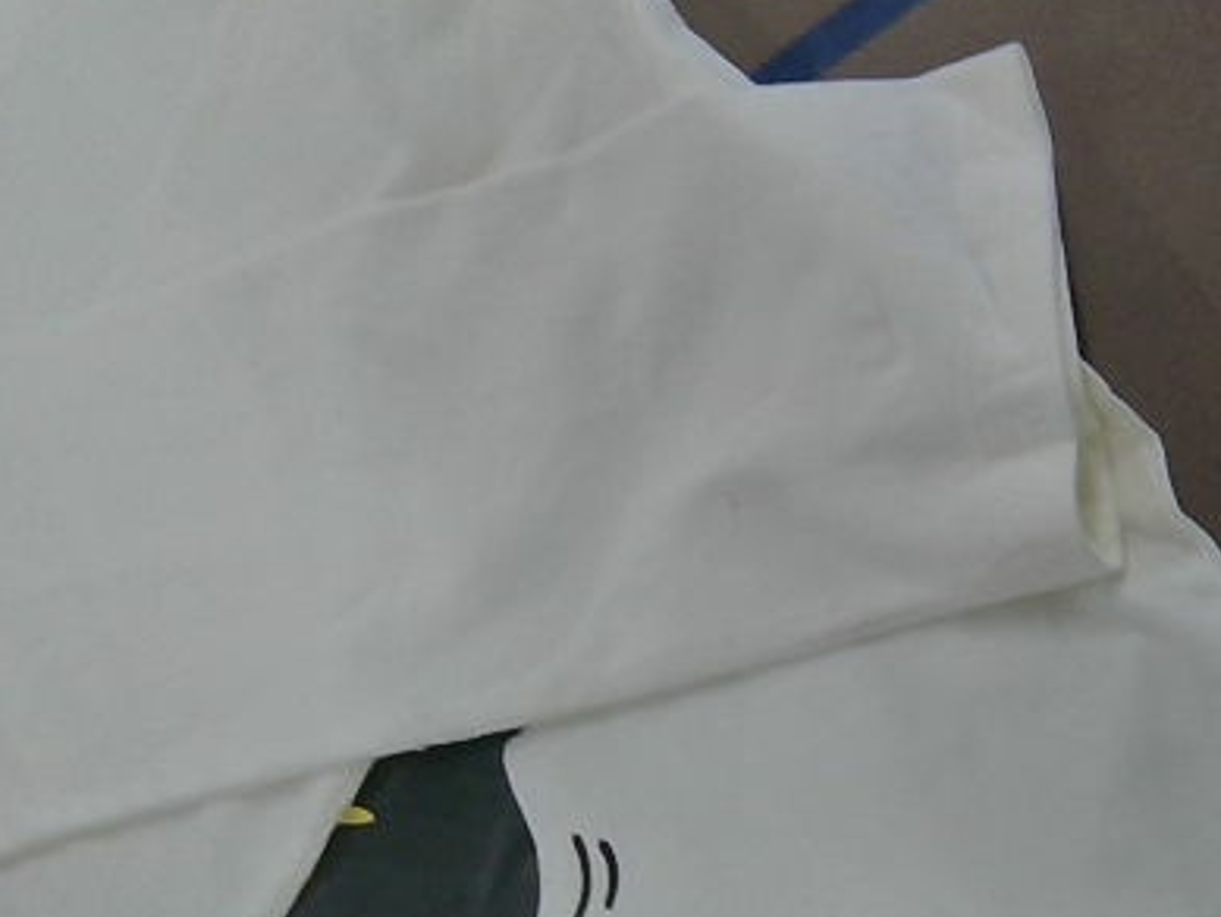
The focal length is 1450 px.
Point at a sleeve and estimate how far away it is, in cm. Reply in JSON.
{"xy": [688, 397], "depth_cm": 32.5}
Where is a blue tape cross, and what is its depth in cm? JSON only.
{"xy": [883, 1], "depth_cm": 30.9}
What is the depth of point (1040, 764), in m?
0.30
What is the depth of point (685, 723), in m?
0.33
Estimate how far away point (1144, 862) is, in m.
0.29
